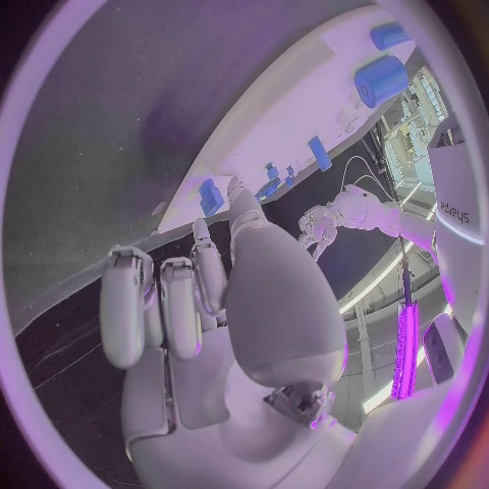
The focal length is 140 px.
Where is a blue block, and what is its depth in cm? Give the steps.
Pixel: (211, 199)
Edge pixels: (202, 184), (216, 211)
Apparent span = sqrt((216 - 202)^2 + (211 - 184)^2) = 30 px
True span ≈ 2.8 cm
Distance from the camera = focal length * true span / apparent span = 140 * 2.8 / 30 = 13.1 cm
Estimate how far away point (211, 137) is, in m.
0.085
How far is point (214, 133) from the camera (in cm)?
8.3
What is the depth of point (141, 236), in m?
0.151
